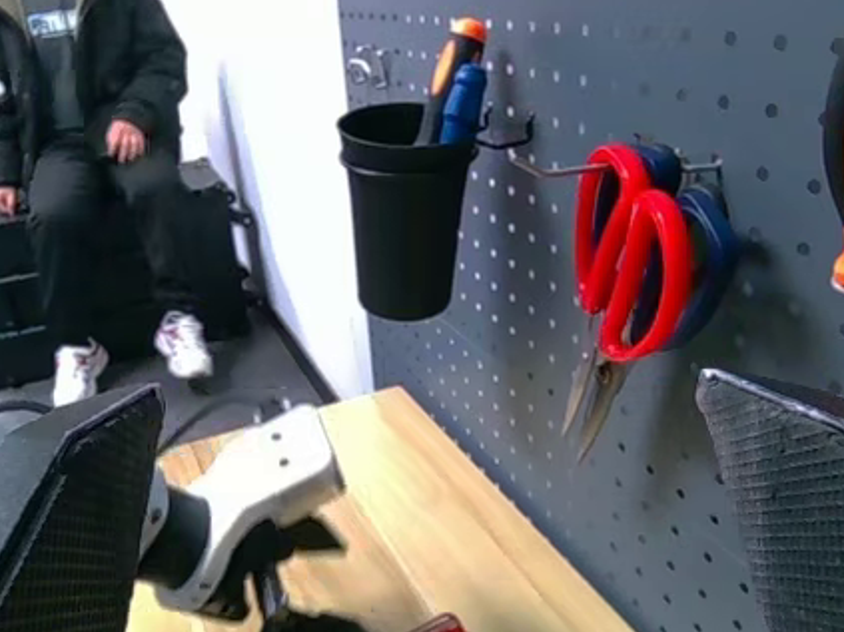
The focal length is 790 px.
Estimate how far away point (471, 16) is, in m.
0.49
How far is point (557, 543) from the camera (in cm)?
57.2
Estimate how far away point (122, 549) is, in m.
0.09
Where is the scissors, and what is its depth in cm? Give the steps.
Position in the image: (671, 298)
Opposite edges: (581, 300), (714, 309)
Span in pixels = sqrt((714 - 581)^2 + (309 - 300)^2) = 133 px
Actual span: about 5.5 cm
Distance from the camera = focal length * actual span / span in pixels = 790 * 5.5 / 133 = 32.7 cm
